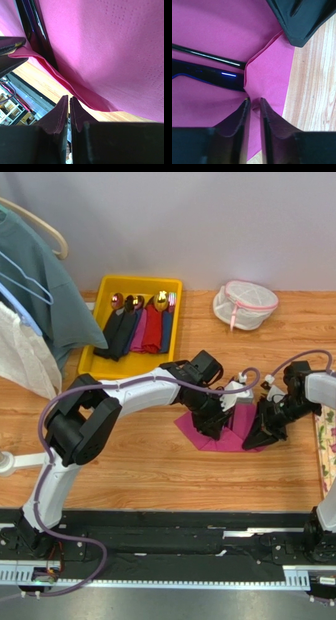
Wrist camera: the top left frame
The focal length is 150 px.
remaining stroke from the gripper tips to the dark utensil @ (34, 30): 3.0cm
the dark utensil @ (34, 30) left or right of hand: left
